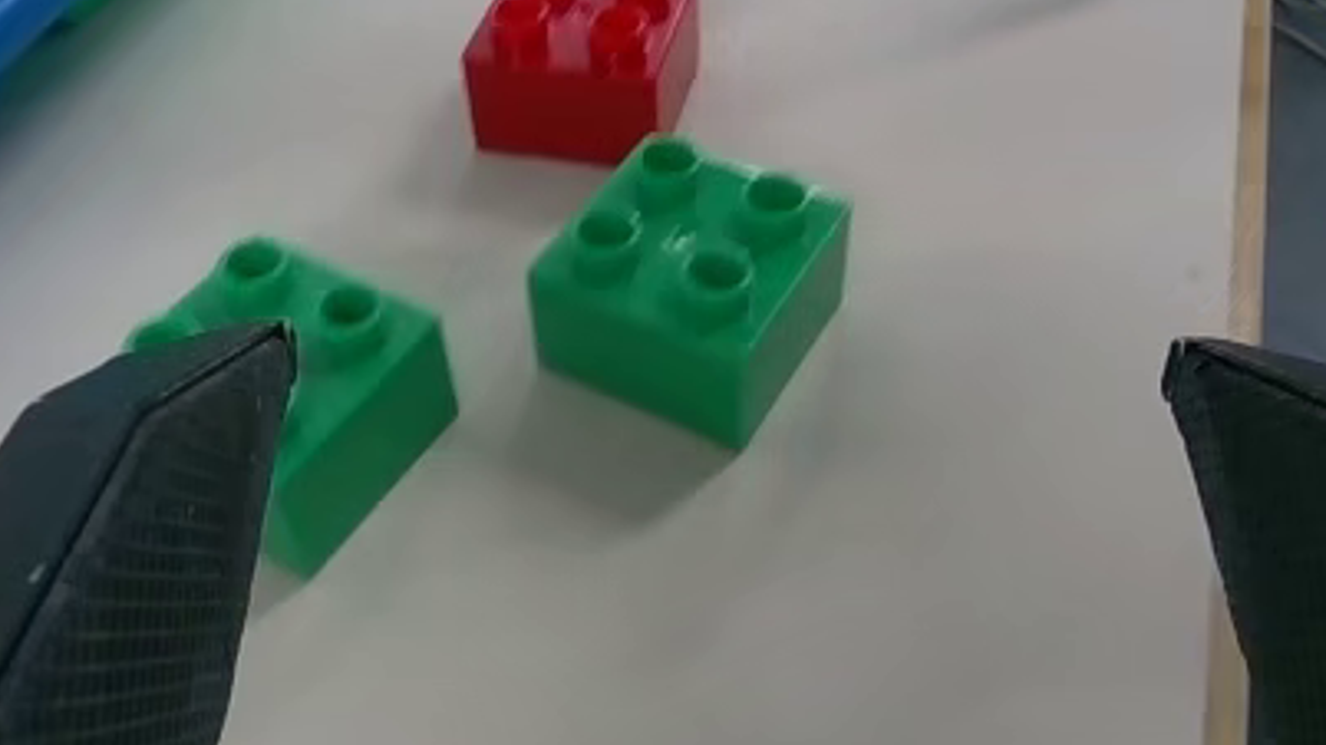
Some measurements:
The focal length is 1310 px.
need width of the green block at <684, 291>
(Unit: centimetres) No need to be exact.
4 centimeters

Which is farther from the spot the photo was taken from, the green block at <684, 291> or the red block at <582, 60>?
the red block

